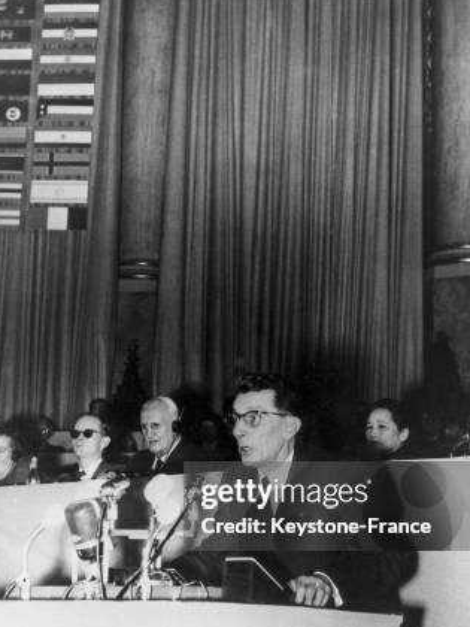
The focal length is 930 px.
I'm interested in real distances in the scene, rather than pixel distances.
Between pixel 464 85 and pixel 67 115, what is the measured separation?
2046 mm

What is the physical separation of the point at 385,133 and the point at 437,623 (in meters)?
2.75

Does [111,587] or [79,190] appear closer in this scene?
[111,587]

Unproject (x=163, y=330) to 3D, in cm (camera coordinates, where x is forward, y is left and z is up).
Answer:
(502, 39, -9)

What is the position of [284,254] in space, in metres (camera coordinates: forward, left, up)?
(4.97, -0.26, 0.31)

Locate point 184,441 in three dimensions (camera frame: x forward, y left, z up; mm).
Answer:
(4097, 225, -566)

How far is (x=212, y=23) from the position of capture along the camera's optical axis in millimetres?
5075

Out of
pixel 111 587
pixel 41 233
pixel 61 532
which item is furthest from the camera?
pixel 41 233

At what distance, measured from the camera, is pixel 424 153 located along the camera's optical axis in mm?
5108

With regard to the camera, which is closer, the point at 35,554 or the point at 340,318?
the point at 35,554

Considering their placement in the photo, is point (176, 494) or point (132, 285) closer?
point (176, 494)

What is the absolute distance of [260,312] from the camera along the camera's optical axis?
190 inches

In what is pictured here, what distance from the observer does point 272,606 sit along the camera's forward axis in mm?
2455

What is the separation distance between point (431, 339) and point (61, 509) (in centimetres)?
235

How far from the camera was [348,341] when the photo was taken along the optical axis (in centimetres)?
489

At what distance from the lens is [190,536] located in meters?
3.42

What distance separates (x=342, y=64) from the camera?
4.82 metres

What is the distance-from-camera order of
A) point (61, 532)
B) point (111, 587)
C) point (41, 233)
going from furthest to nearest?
point (41, 233) > point (61, 532) > point (111, 587)

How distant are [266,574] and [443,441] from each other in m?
1.43

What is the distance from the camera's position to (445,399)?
4610mm

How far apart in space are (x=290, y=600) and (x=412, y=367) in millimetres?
2252

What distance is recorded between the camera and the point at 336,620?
246 centimetres

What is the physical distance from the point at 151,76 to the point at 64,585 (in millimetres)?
2993
